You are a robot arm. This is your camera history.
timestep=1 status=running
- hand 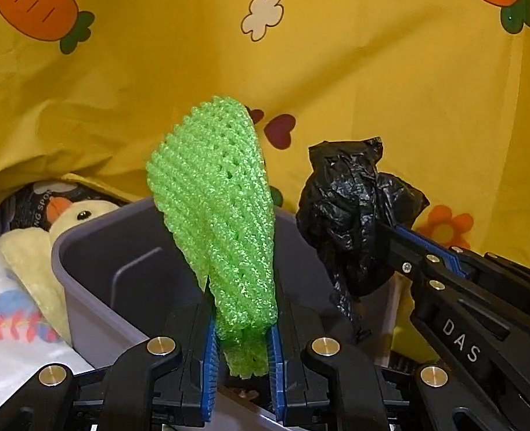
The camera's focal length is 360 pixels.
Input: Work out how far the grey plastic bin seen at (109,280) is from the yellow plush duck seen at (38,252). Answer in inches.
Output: Around 5.8 inches
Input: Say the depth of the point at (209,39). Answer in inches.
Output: Around 16.6 inches
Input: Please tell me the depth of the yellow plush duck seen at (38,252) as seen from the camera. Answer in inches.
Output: Around 14.0 inches
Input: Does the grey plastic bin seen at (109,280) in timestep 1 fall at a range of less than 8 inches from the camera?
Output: No
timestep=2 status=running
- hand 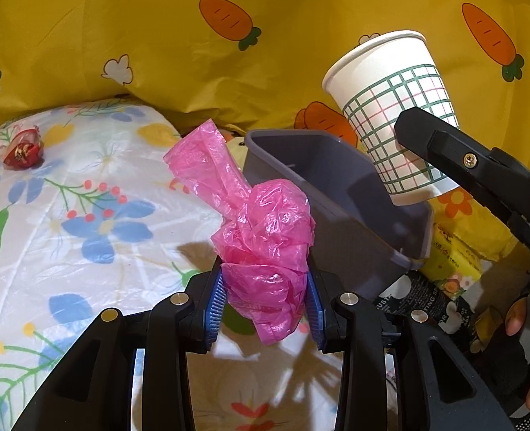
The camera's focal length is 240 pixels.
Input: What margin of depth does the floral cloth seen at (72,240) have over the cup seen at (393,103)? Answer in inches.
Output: Around 3.7 inches
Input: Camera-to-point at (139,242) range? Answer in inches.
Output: Around 8.3 inches
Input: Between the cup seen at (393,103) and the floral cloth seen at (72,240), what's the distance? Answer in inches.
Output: Around 10.9 inches
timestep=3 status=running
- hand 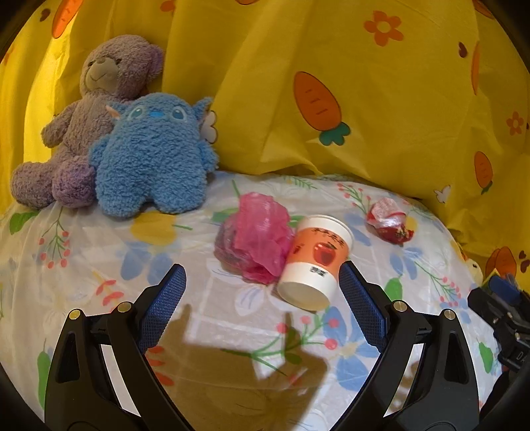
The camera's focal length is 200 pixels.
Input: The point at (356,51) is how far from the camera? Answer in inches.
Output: Around 9.9 inches
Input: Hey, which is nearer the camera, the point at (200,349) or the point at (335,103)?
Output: The point at (200,349)
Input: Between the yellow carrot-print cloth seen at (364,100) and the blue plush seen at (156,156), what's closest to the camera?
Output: The blue plush
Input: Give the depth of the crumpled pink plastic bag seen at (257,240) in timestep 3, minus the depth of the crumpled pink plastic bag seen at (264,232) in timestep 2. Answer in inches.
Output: 3.1 inches
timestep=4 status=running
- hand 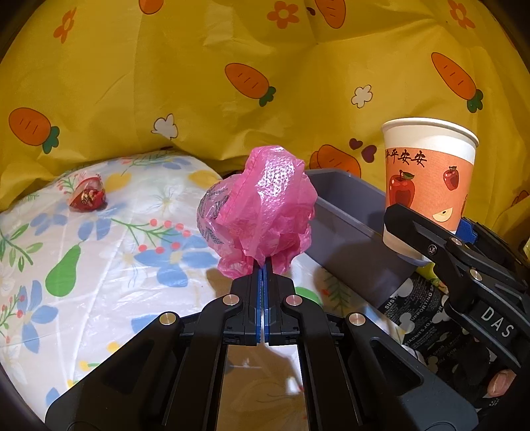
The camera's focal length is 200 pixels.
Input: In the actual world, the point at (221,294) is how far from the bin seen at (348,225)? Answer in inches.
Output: Around 6.4 inches
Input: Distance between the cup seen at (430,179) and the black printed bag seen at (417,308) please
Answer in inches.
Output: Around 17.7 inches
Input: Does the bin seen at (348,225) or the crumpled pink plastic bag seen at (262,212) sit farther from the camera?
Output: The bin
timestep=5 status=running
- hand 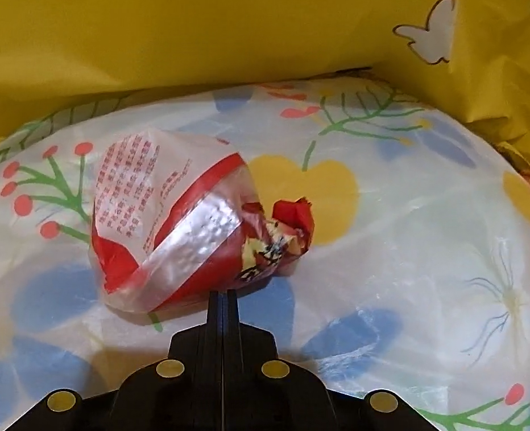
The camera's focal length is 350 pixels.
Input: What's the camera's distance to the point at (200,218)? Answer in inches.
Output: Around 4.4 inches
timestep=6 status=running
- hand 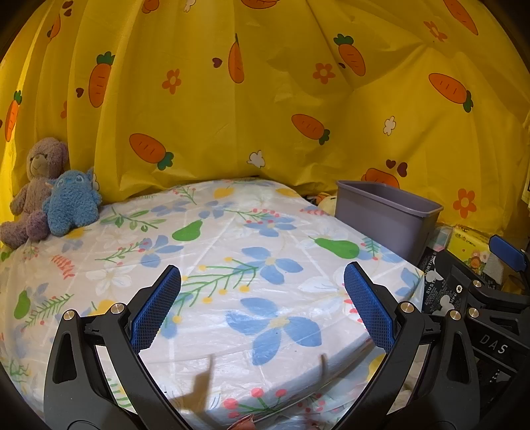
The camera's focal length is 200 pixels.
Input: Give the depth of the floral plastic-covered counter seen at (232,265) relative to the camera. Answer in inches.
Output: Around 11.7 inches
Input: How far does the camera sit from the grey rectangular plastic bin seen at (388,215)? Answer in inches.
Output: Around 12.6 inches
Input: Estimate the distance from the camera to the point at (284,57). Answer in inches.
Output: Around 21.5 inches
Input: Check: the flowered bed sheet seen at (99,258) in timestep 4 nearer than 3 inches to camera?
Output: No
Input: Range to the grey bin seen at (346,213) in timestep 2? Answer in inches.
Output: Around 7.5 inches
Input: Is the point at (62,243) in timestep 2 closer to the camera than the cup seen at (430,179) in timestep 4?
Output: No
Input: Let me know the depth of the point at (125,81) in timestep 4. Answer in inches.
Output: Around 9.1 inches
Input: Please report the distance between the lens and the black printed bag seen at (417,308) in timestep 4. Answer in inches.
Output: Around 13.0 inches
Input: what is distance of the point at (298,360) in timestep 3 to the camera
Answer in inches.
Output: Around 5.7 inches
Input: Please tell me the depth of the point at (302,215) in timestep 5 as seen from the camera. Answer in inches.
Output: Around 5.2 inches
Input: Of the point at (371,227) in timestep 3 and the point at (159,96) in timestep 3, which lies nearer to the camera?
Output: The point at (159,96) in timestep 3
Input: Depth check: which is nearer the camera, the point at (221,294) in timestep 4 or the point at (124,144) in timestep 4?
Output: The point at (221,294) in timestep 4
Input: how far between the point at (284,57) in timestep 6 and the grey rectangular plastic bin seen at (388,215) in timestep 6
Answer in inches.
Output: Around 23.7 inches
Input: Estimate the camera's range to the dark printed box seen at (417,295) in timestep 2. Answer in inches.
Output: Around 15.1 inches
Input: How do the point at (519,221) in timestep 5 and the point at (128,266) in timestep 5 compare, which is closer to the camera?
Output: The point at (128,266) in timestep 5
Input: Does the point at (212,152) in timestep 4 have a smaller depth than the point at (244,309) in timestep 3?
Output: No
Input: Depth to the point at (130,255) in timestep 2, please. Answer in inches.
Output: Around 7.8 inches
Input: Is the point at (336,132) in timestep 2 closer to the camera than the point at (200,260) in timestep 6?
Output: No
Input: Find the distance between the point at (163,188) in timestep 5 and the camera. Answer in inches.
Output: Around 4.6 inches
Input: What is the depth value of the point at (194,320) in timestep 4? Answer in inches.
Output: Around 2.8 inches
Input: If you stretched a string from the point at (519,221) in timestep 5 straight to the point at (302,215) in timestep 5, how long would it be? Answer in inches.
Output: Around 6.2 inches
